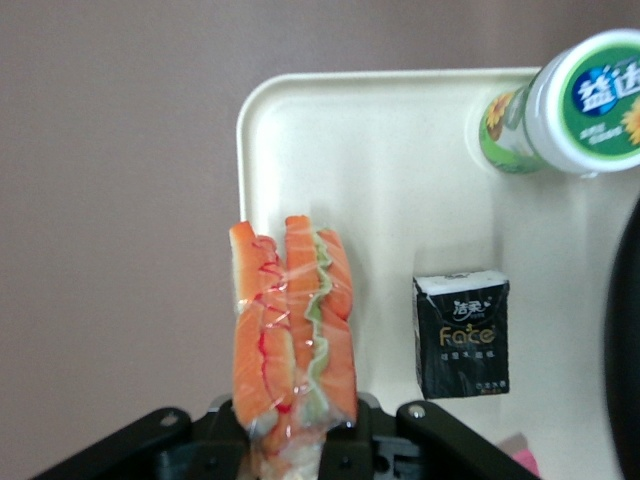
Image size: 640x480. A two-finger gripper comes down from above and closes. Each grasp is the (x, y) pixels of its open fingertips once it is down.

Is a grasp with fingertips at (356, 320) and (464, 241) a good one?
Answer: No

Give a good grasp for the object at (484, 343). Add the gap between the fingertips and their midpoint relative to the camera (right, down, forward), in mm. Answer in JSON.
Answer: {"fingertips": [[395, 332], [511, 324]], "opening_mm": 73, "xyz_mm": [83, 57, 246]}

